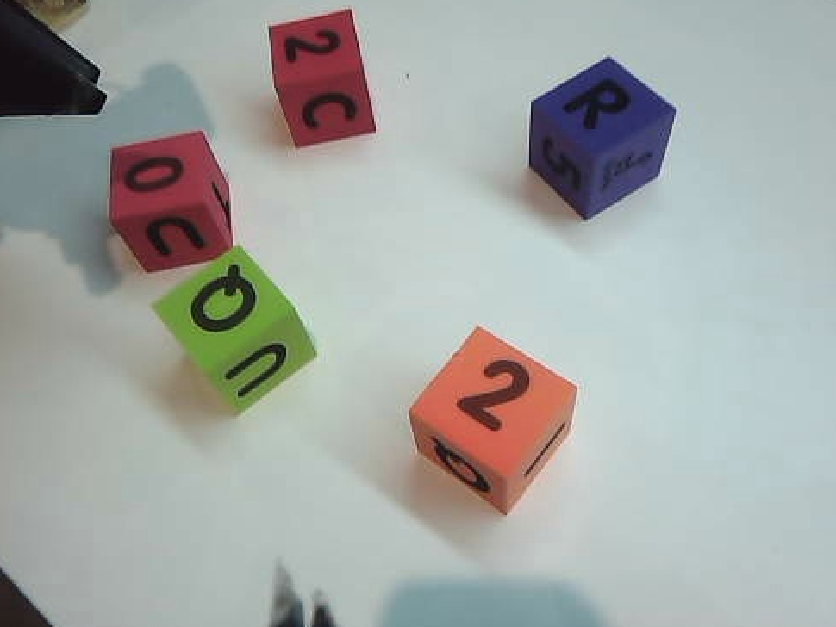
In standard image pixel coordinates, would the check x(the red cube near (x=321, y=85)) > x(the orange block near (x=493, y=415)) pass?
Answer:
No
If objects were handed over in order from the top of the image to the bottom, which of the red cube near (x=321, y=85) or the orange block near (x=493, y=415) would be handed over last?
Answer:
The orange block
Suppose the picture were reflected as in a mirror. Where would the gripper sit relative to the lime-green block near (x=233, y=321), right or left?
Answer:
Left
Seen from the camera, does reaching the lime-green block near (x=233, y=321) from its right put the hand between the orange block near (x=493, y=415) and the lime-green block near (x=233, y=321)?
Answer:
Yes
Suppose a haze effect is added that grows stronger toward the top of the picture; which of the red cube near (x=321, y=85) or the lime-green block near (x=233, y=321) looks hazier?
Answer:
The red cube
